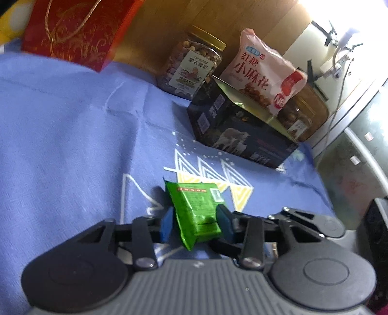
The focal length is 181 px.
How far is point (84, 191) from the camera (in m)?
0.122
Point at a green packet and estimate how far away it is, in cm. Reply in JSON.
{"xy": [196, 213], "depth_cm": 13.8}
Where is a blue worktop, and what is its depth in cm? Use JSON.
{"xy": [60, 136], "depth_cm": 13.4}
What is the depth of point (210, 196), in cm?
15.7
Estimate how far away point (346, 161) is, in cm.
53.2
